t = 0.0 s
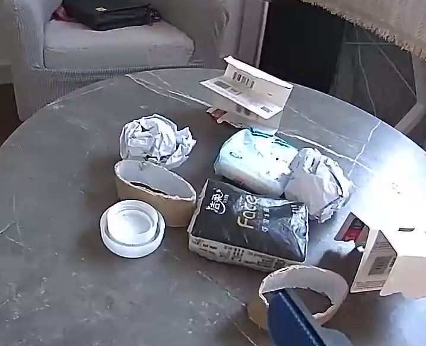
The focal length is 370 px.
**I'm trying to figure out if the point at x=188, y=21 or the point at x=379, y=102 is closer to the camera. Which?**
The point at x=188, y=21.

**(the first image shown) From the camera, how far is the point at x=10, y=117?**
1273 millimeters.

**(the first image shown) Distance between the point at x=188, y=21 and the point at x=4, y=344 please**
1183 millimeters.

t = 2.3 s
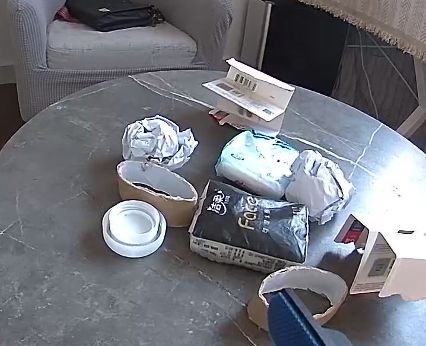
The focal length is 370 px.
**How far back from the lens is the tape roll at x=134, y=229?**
220 millimeters.

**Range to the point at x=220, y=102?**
394 millimeters.

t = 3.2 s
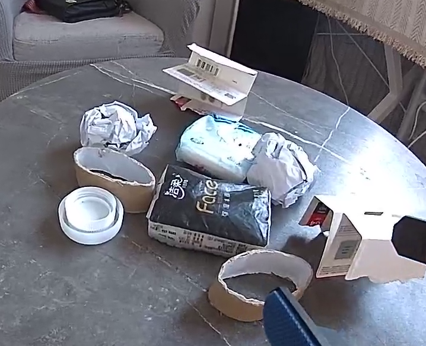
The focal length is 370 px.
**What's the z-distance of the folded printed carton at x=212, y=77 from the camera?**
365 millimeters.

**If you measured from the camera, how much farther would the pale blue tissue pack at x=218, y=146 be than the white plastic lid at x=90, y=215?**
74 millimeters.

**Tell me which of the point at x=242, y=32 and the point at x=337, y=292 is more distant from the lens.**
The point at x=242, y=32.

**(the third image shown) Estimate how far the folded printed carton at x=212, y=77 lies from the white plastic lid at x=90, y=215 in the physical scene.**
211 millimeters.

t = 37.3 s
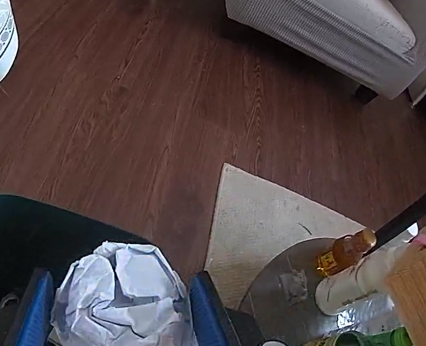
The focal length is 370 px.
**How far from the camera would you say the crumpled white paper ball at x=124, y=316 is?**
98 millimeters.

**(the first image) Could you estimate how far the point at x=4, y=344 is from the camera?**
147 millimeters.

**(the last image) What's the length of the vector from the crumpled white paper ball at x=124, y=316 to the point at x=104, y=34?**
985 millimeters.

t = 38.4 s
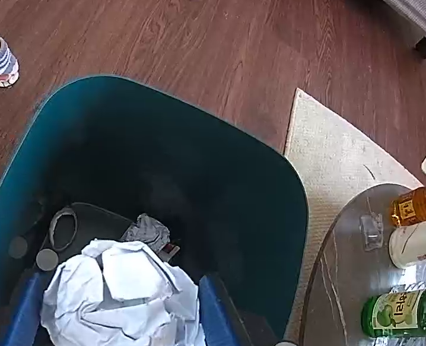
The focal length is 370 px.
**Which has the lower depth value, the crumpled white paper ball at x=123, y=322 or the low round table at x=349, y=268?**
The crumpled white paper ball.

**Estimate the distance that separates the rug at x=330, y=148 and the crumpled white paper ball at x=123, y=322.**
703 millimeters.

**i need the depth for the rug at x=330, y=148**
738 millimeters.

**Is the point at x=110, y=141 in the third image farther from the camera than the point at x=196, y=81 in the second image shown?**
No.

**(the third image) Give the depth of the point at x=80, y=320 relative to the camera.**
165 millimeters.

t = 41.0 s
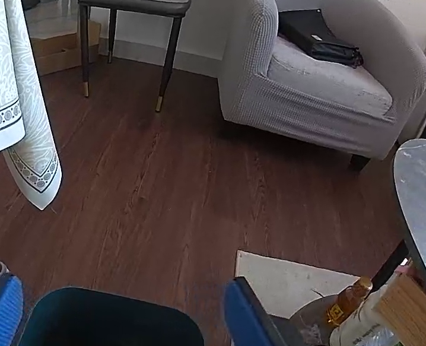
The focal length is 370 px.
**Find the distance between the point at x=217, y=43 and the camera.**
1680 millimeters.

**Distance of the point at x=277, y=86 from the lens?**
1137 millimeters.

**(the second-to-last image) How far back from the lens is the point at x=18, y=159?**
213 millimeters.

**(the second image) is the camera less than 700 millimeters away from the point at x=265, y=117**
Yes.

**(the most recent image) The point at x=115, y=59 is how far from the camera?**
1739 millimeters.

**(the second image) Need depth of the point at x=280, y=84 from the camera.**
351 millimeters.

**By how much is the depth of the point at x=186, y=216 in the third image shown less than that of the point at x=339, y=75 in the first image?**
1553 millimeters.

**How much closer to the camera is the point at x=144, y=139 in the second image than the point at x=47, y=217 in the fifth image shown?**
169 millimeters.

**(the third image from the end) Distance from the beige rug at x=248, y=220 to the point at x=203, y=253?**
139 millimeters.

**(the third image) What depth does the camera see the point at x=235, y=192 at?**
237 millimeters.

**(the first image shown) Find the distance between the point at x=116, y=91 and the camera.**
395 millimeters.

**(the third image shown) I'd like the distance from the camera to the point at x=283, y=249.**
239 millimeters.

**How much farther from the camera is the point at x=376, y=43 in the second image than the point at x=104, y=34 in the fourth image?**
588 millimeters.

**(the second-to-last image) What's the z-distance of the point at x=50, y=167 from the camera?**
319 millimeters.

